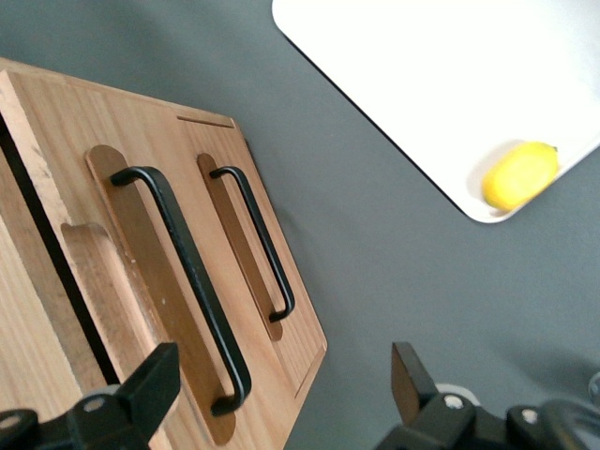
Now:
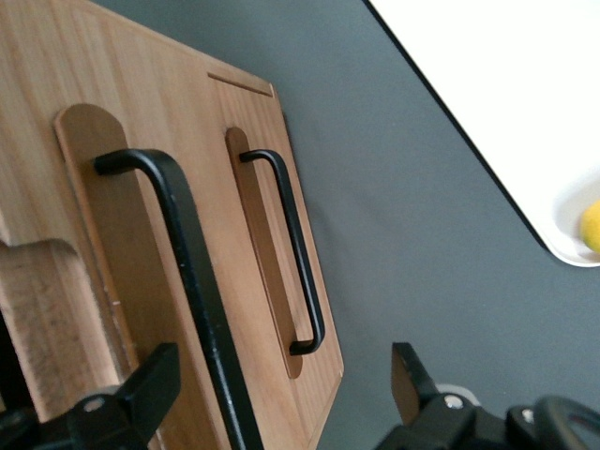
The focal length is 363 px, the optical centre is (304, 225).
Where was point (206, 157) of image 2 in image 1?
[183, 174]
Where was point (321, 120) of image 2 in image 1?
[275, 140]
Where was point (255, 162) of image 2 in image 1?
[223, 178]
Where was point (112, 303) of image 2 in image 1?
[131, 261]
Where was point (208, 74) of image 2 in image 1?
[178, 117]
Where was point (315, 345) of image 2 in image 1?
[287, 310]
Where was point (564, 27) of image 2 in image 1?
[440, 46]
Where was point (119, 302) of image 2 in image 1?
[135, 260]
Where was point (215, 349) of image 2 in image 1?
[198, 282]
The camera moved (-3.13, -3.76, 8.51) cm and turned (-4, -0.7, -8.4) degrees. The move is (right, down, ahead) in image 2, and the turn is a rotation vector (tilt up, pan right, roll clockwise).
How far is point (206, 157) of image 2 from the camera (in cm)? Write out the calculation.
Match in image 1: (183, 174)
Lens distortion: small
Without the rotation = (183, 174) rotated by (4, 0.7, 8.4) degrees = (197, 131)
Parallax in y = 131 - 157 = -26 px
Pixels from centre = 131 - 225 = -94 px
Depth = (focal length * move down - pixels from centre * move ahead) / parallax = (363 * (-3.76) - (-94) * 8.51) / (-26) = (-1364.88 - (-799.94)) / (-26) = -564.94 / (-26) = 21.7 cm
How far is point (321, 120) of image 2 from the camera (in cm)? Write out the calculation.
Match in image 1: (275, 140)
Lens distortion: small
Without the rotation = (275, 140) rotated by (4, 0.7, 8.4) degrees = (294, 110)
Parallax in x = 294 - 321 = -27 px
Pixels from centre = 294 - 304 = -10 px
Depth = (focal length * move right - pixels from centre * move ahead) / parallax = (363 * (-3.13) - (-10) * 8.51) / (-27) = (-1136.19 - (-85.1)) / (-27) = -1051.09 / (-27) = 38.9 cm
